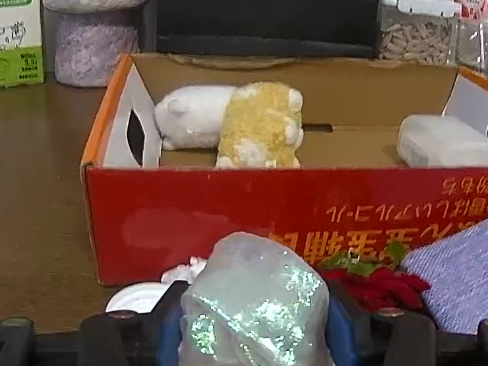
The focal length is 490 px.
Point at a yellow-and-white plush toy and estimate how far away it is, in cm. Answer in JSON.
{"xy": [263, 114], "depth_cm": 34.8}
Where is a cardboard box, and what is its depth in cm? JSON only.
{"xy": [157, 209], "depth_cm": 23.2}
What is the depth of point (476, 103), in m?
0.439
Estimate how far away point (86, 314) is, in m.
0.234
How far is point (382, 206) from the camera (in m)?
0.249
